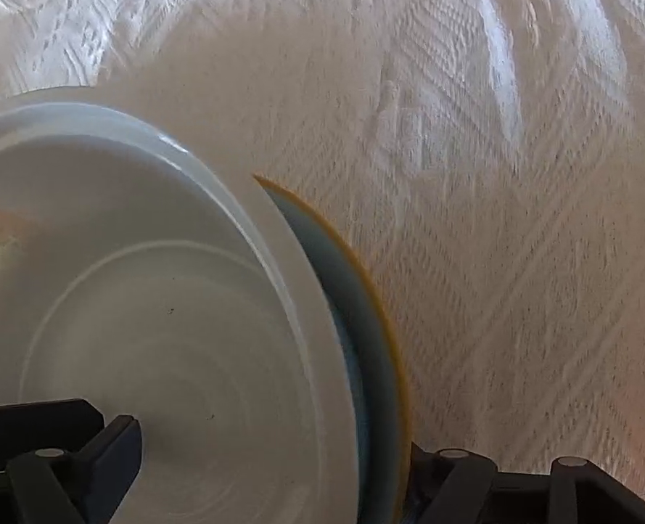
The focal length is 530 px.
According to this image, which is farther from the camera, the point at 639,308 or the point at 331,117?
the point at 331,117

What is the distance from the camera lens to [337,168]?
20.0 cm

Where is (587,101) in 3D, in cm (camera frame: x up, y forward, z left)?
(5.6, 16.5, -9.3)

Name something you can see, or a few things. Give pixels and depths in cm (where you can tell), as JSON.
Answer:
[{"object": "white bowl", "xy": [125, 318], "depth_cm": 13.2}, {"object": "white textured cloth", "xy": [531, 99], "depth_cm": 17.4}, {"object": "blue plate", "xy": [376, 361]}]

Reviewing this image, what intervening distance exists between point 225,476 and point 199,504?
1.1 centimetres

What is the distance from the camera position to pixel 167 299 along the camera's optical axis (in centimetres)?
12.9

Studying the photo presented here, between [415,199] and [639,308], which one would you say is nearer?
[639,308]

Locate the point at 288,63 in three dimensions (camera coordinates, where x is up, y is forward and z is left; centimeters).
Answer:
(8.8, 22.6, 1.3)

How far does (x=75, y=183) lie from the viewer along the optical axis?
0.372 feet

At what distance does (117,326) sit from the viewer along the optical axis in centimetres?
13.2

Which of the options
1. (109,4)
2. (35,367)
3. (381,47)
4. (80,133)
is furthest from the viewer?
(109,4)

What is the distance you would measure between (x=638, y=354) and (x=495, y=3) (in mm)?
138

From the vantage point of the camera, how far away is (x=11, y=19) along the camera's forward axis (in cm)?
34.6

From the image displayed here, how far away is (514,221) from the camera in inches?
6.60

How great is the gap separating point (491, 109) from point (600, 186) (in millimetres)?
47

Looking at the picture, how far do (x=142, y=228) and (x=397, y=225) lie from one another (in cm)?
9.1

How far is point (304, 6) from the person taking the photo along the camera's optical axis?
231mm

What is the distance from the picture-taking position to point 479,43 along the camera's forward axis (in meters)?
0.188
